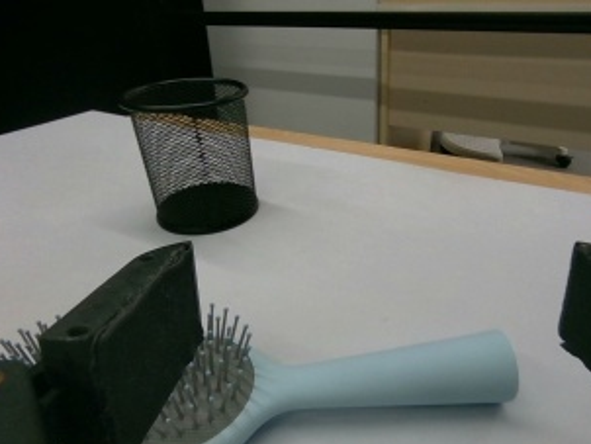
Q: Which lies at the greater depth: the cup or the brush handle at pixel x=458, y=370?
A: The cup.
Q: is the cup over 20 cm wide
Answer yes or no.
A: No.
